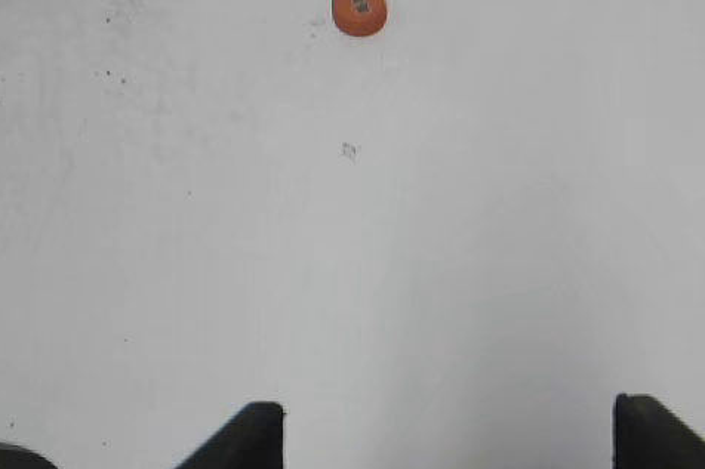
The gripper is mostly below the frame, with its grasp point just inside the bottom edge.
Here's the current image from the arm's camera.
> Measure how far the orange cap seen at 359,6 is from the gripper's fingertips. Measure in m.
~0.326 m
